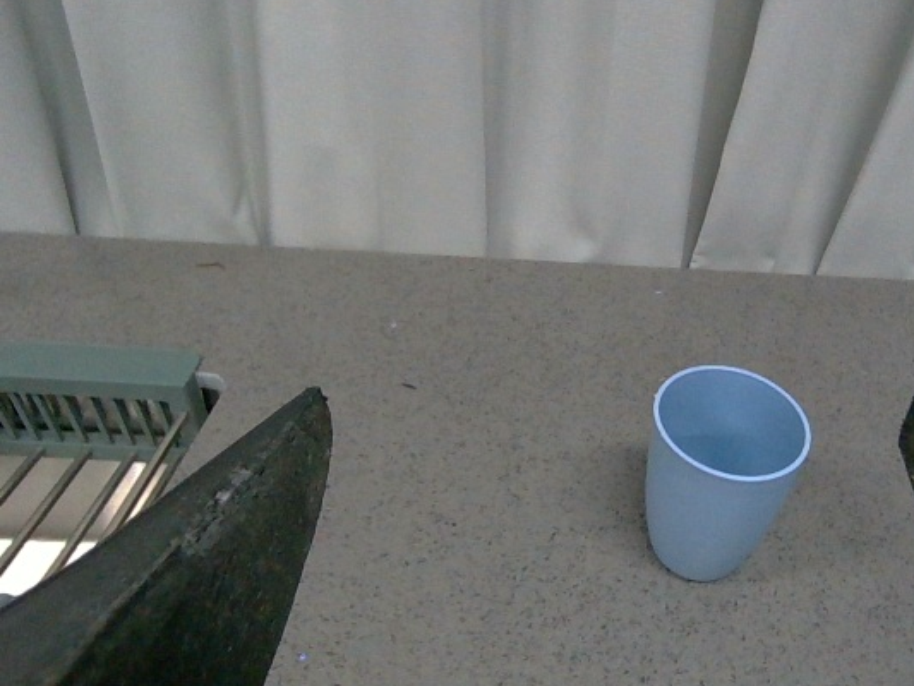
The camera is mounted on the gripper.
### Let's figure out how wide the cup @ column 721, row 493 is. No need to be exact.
Close to 7 centimeters.

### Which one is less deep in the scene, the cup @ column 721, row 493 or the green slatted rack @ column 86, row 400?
That's the cup.

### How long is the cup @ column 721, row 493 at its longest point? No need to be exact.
Roughly 12 centimeters at its longest.

